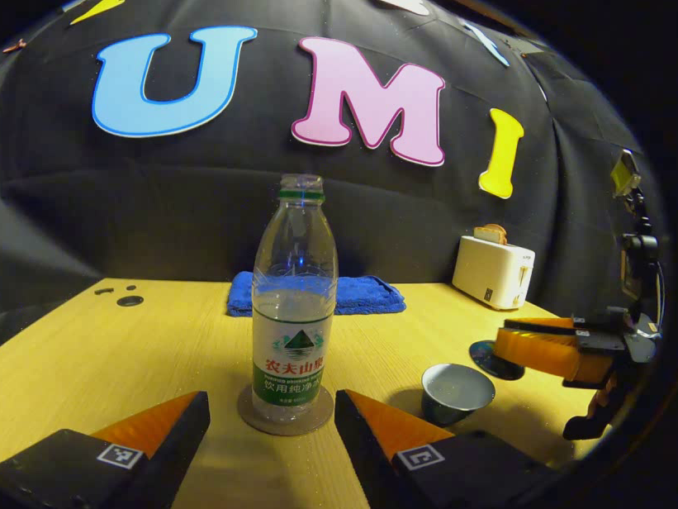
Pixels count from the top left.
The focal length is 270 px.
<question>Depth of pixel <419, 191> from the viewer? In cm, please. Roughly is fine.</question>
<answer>54 cm.</answer>
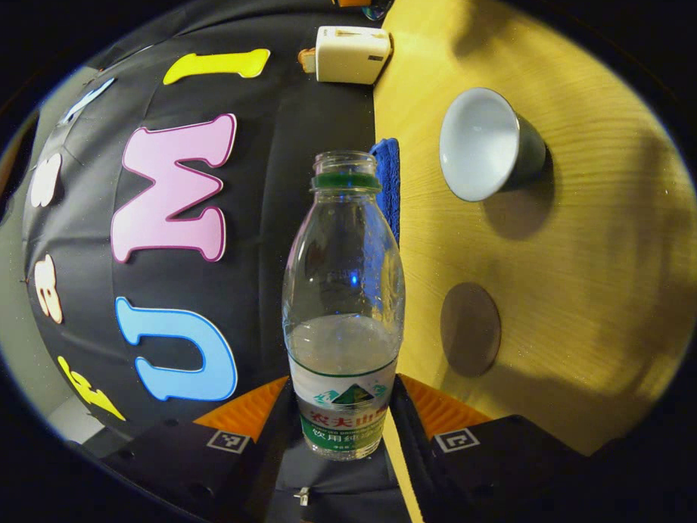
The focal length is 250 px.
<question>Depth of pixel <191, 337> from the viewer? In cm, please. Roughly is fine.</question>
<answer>41 cm.</answer>
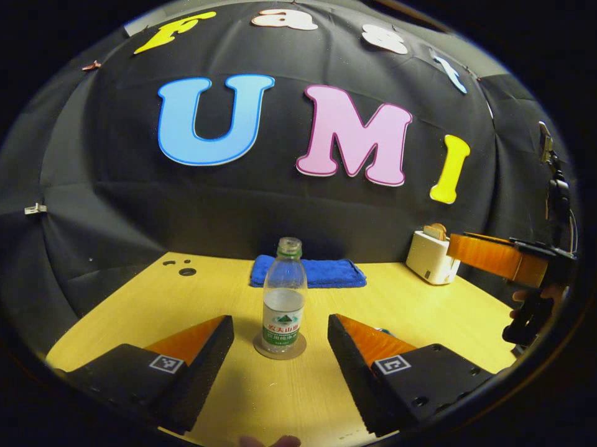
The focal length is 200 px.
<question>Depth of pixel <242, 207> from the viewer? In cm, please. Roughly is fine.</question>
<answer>52 cm.</answer>
